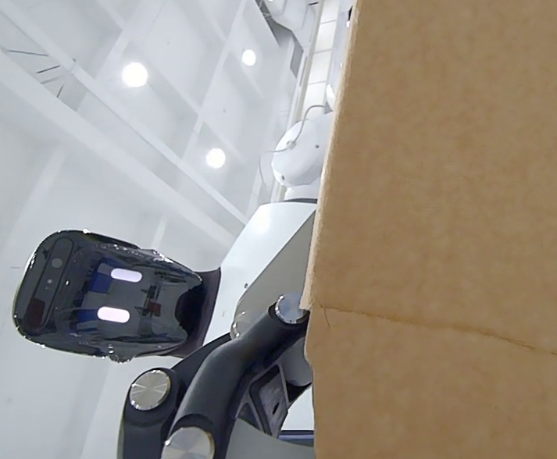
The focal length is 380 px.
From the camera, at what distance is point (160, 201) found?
4956 mm

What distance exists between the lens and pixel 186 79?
557.4cm

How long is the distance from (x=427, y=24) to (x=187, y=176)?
221.63 inches

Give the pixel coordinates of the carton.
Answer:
[514, 268]

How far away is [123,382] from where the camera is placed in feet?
16.185

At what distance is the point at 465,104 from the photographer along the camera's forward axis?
6.4cm

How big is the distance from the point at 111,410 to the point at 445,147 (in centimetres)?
563.5

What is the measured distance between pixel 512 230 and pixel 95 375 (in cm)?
557.9

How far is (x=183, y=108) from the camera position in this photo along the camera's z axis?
18.264 feet

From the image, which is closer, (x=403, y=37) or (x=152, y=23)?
(x=403, y=37)

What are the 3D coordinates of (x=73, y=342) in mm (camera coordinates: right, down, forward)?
(-243, 133, 495)

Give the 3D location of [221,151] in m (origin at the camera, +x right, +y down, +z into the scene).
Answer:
(-0.962, -1.223, 6.086)

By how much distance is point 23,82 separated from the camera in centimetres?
379.6

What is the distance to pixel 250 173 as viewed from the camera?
639.9 cm

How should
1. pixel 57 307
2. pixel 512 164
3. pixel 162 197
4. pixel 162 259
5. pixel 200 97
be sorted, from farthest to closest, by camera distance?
pixel 200 97, pixel 162 197, pixel 162 259, pixel 57 307, pixel 512 164

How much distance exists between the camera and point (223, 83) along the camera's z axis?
19.972 ft

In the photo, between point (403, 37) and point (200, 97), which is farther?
point (200, 97)

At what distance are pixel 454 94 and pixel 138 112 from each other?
18.129 feet
